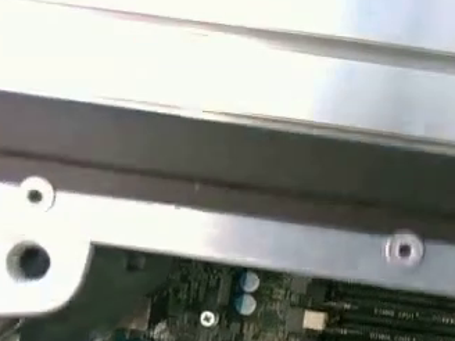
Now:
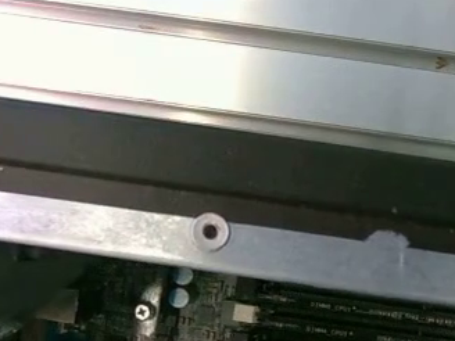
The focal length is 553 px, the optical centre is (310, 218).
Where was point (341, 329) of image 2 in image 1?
[405, 335]
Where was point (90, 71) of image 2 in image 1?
[149, 78]
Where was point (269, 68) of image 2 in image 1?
[327, 76]
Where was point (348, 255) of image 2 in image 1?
out of view
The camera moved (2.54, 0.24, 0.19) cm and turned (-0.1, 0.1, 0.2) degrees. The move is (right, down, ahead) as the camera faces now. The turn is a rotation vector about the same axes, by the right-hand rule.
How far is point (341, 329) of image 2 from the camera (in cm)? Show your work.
Same point in image 1: (405, 335)
Lens distortion: small
Without the rotation = (405, 335) rotated by (0.1, -0.1, -0.2) degrees = (404, 334)
Shift in x = 404 − 341 = 63 px
Pixels from centre = 404 − 310 = 94 px
Depth = (focal length × move right − pixels from centre × move ahead) ÷ shift = (553 × 2.54 − 94 × 0.19) ÷ 63 = (1404.62 − 17.86) ÷ 63 = 1386.76 ÷ 63 = 22.0 cm
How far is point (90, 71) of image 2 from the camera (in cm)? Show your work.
Same point in image 1: (149, 78)
Lens distortion: small
Without the rotation = (149, 78) rotated by (0.1, -0.1, -0.2) degrees = (147, 77)
Shift in x = 147 − 90 = 57 px
Pixels from centre = 147 − 310 = -163 px
Depth = (focal length × move right − pixels from centre × move ahead) ÷ shift = (553 × 2.54 − (-163) × 0.19) ÷ 57 = (1404.62 − (-30.97)) ÷ 57 = 1435.59 ÷ 57 = 25.2 cm
